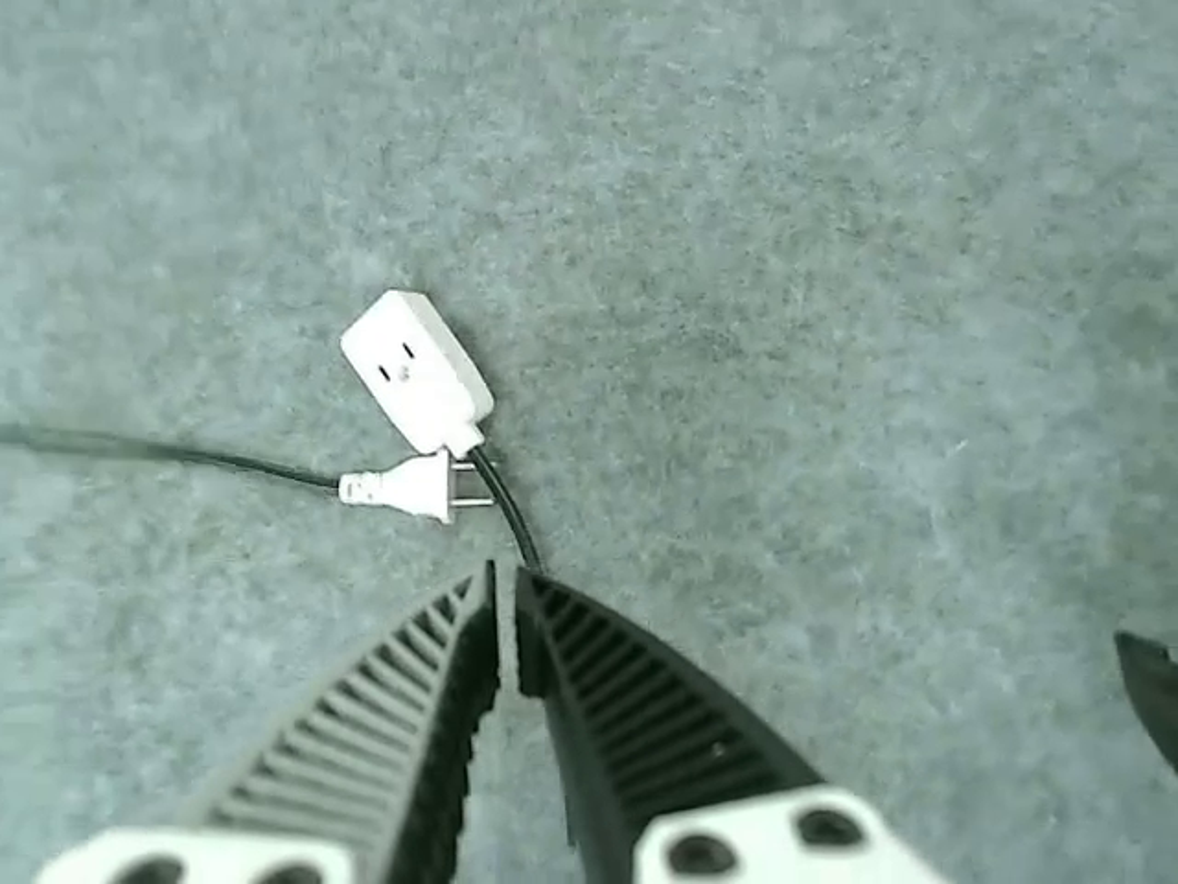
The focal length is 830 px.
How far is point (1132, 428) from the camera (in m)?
0.271
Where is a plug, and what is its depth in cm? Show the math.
Location: (402, 348)
Endpoints: (372, 306), (471, 448)
Span in the image = √((471 - 372)² + (448 - 306)²) = 173 px
Actual span ≈ 5.2 cm
Distance from the camera = focal length · actual span / span in the image = 830 · 5.2 / 173 = 24.9 cm
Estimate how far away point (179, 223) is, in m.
0.252
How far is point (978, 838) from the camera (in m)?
0.263
